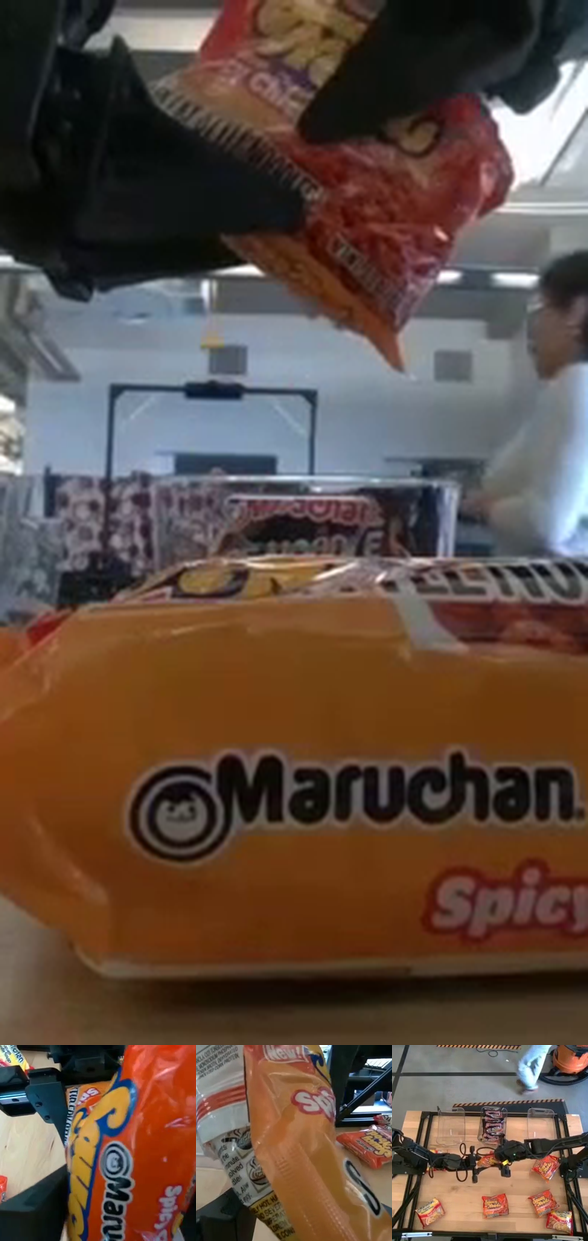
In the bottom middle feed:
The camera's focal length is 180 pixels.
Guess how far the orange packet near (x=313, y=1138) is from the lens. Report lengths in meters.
In this image, the depth of the orange packet near (x=313, y=1138) is roughly 0.059 m.
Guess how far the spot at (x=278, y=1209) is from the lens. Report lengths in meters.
In this image, the depth of the spot at (x=278, y=1209) is roughly 0.061 m.
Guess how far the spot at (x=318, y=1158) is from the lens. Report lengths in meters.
In this image, the depth of the spot at (x=318, y=1158) is roughly 0.057 m.
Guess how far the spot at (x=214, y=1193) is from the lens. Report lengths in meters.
In this image, the depth of the spot at (x=214, y=1193) is roughly 0.336 m.
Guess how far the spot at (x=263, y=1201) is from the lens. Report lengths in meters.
In this image, the depth of the spot at (x=263, y=1201) is roughly 0.061 m.
